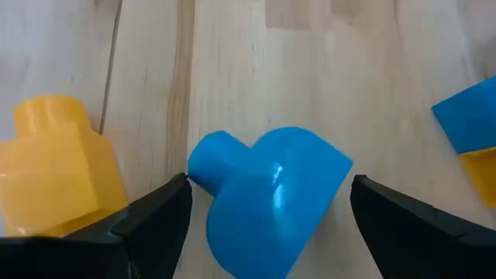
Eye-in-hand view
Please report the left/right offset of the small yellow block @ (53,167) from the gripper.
Probably 8.3 cm to the left.
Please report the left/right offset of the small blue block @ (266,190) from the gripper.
Probably 0.4 cm to the left.
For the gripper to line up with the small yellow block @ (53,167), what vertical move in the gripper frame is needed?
Roughly 1.5 cm up.
